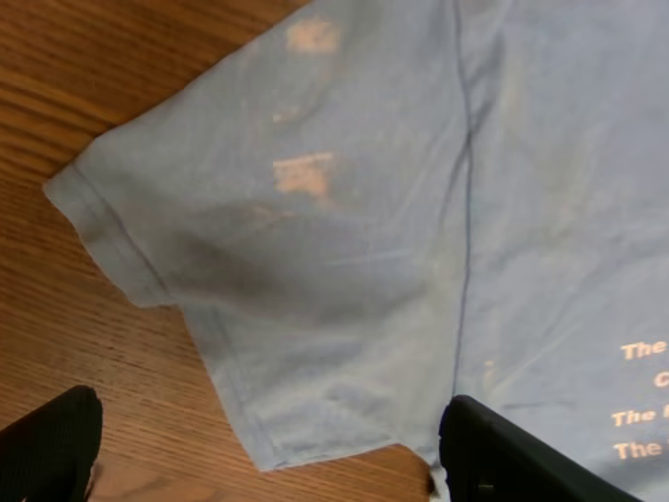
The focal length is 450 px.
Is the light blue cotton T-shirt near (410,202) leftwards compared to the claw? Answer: nope
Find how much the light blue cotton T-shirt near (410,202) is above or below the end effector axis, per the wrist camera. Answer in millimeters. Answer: 6 mm up
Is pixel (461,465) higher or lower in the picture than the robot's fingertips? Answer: lower
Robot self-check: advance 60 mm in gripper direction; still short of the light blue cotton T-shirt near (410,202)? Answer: yep
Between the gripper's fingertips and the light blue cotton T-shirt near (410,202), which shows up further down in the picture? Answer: the gripper's fingertips
